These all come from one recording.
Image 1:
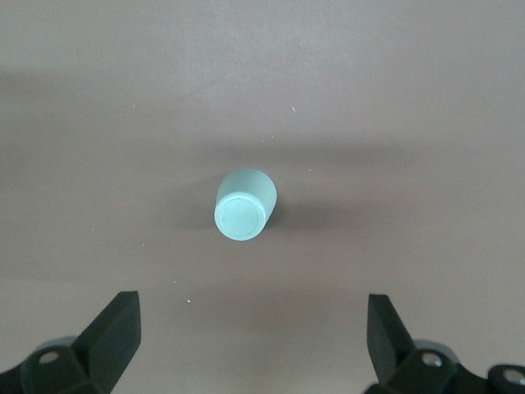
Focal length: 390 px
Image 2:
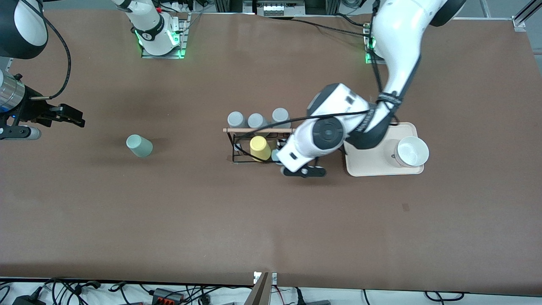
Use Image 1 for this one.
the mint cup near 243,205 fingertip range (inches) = 10.0
